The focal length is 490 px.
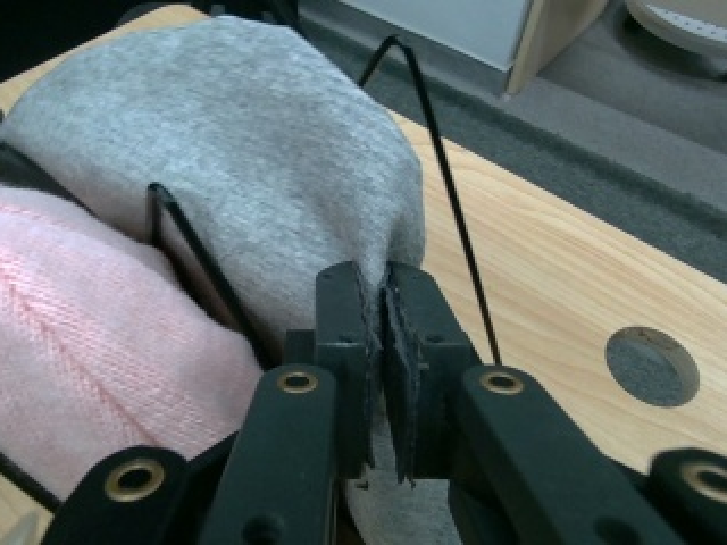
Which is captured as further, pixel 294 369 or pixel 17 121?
pixel 17 121

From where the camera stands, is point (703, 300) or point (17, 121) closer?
point (17, 121)

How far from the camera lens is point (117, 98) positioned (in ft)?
0.462

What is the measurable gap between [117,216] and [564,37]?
1.620 metres

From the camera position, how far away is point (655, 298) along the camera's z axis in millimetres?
315

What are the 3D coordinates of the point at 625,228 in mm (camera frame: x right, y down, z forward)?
(571, -97, 1117)

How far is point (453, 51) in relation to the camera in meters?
1.403

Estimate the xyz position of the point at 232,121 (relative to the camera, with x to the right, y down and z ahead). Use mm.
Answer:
(-35, -40, 128)

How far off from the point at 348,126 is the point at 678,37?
1.699 meters

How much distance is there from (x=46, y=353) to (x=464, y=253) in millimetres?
277

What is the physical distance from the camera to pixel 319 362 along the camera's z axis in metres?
0.079

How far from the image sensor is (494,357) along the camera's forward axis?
0.286 meters

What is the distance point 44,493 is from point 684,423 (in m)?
0.293

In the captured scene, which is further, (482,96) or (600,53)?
(600,53)

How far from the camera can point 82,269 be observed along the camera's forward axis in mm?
94

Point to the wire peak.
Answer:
(396, 39)

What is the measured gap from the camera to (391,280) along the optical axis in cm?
10.7

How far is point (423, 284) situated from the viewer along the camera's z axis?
10.0cm
